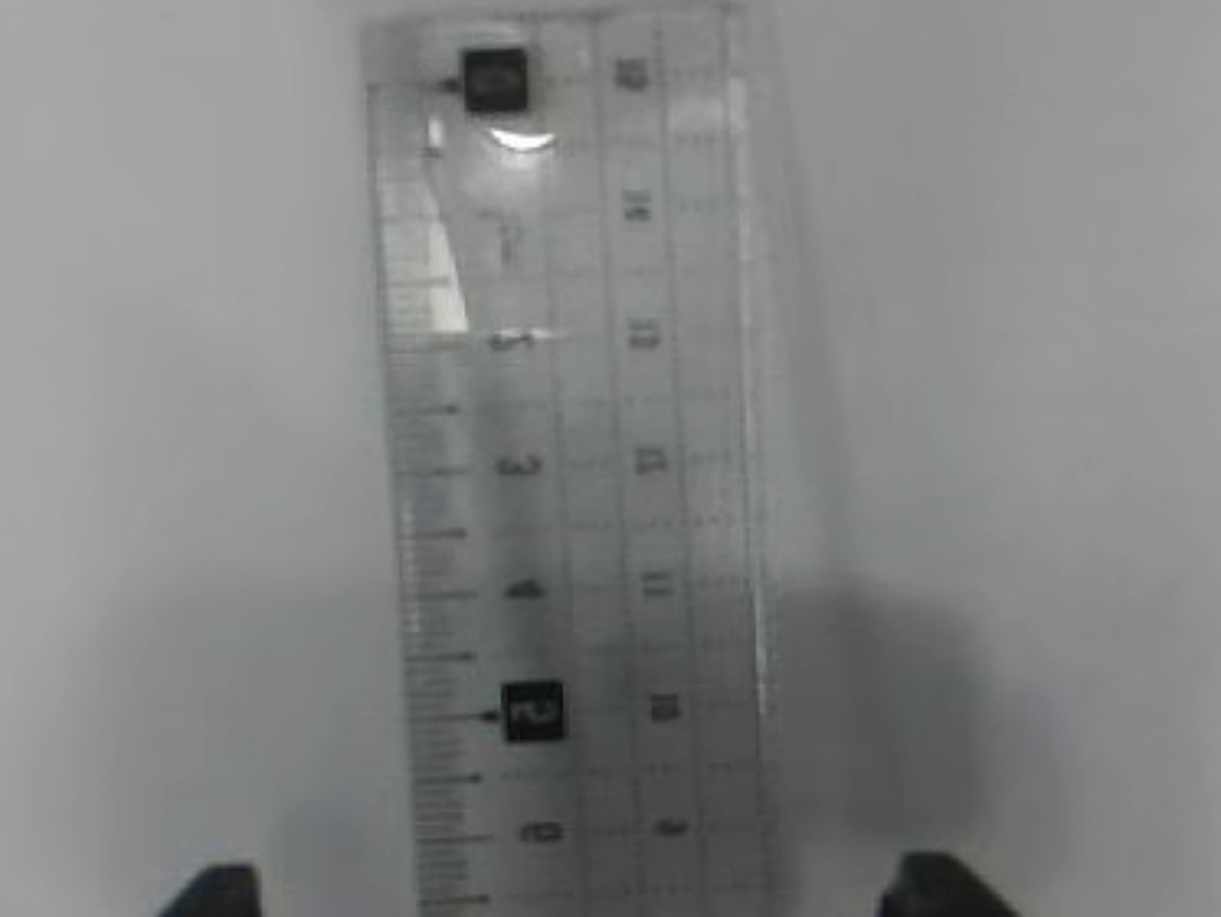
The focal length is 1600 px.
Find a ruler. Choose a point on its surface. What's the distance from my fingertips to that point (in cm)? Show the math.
Where the fingertips would meet: pixel (564, 908), depth ≈ 12.1 cm
Ruler: pixel (554, 155), depth ≈ 12.7 cm
Ahead = object depth - fingertip depth = 12.7 - 12.1 = 0.6 cm
Right of the fingertips ≈ -0.1 cm
Down from the fingertips ≈ -5.8 cm
Straight-line distance = √(ahead² + right² + down²) = √(0.6² + (-0.1)² + (-5.8)²) = 5.8 cm
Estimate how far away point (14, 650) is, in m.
0.135
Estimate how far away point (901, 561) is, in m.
0.133
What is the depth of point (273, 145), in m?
0.128
